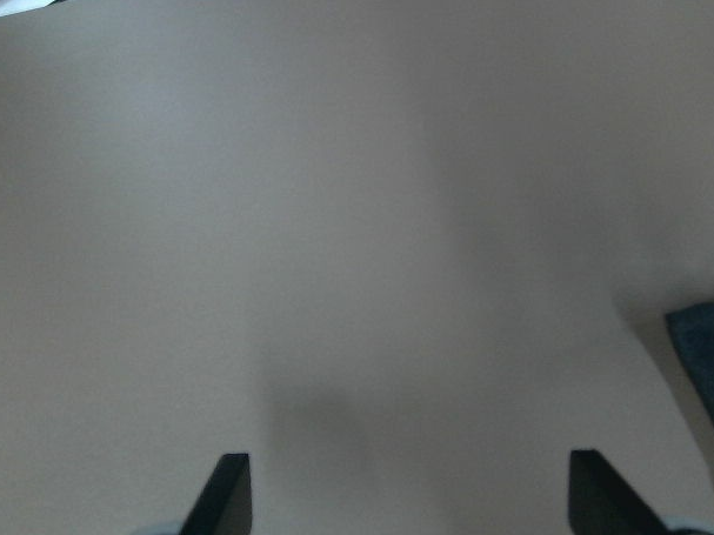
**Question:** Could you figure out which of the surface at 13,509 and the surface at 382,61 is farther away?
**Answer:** The surface at 382,61

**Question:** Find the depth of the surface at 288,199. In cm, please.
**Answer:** 23.5cm

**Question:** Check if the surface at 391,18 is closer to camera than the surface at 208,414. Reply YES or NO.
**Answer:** NO

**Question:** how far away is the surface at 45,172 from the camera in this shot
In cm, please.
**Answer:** 24.3cm

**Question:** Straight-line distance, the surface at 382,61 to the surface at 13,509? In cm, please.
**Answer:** 23.7cm

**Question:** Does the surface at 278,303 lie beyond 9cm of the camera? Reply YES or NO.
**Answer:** YES

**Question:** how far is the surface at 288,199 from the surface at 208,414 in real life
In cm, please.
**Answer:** 9.4cm

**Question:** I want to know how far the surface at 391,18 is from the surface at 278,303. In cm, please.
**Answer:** 14.3cm

